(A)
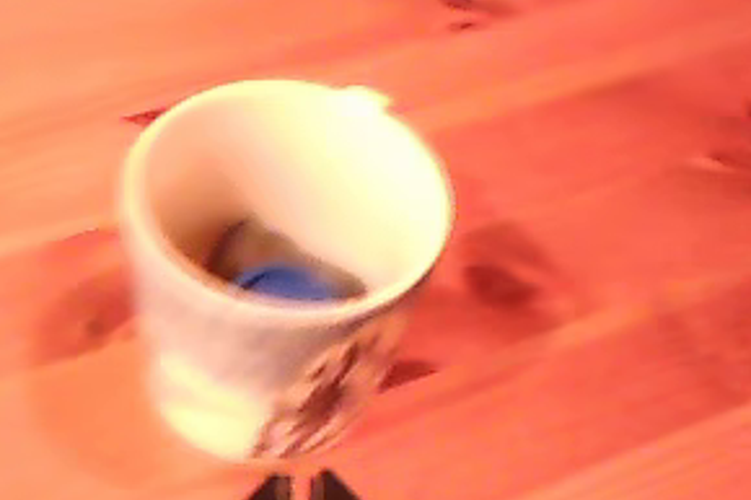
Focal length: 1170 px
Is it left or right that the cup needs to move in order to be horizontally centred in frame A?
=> right
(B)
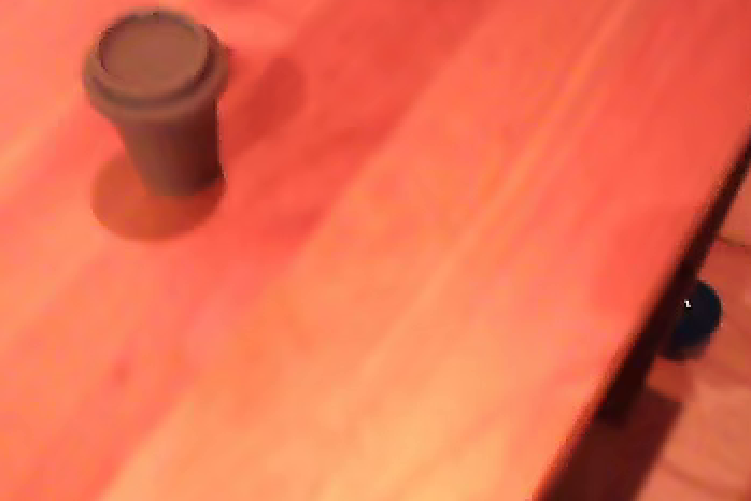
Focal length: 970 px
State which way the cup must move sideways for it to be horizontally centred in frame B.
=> right
